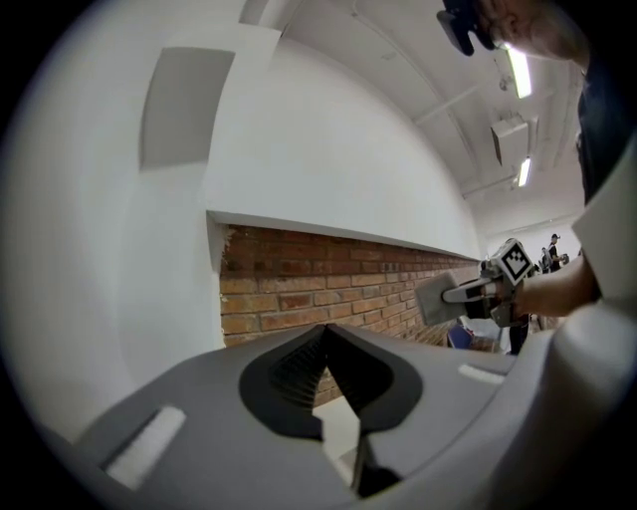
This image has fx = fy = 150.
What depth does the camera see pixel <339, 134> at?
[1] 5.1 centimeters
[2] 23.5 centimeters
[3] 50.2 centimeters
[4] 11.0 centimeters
3

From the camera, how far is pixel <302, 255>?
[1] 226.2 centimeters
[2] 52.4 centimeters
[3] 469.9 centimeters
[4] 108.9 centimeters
2

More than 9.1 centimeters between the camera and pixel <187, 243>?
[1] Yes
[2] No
1

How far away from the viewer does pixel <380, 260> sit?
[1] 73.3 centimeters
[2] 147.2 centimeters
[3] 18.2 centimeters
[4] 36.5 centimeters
1

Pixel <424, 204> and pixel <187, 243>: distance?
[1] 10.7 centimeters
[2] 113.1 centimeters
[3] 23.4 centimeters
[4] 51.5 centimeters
2

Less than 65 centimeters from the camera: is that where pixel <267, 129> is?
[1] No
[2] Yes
2

